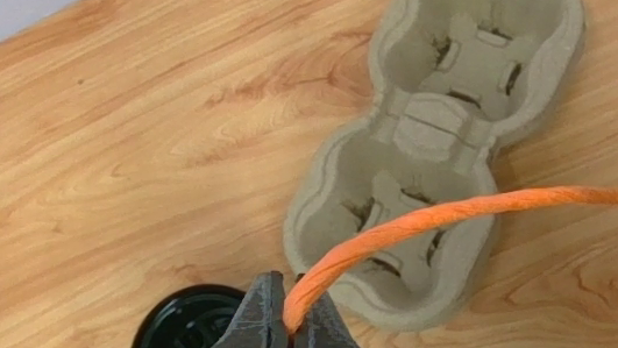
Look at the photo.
[request] Given point (172, 182) and point (414, 299), return the one farther from the camera.
[reply] point (172, 182)
[request] I'd like the distance from the camera to point (516, 220). Give it in centimetres. Just the number.
[reply] 44.5
[request] Tell me if point (382, 279) is beyond 58 cm from the camera.
[reply] No
[request] Which of point (15, 23) and point (484, 82) is at the greater distance from the camera?
[reply] point (15, 23)
[request] Find the distance between point (47, 183) and the camera. Give it in centimetres. Just the number.
[reply] 55.1
[request] Between point (47, 183) and point (382, 279), how far is it (centimetres)? Just the number.
[reply] 27.3
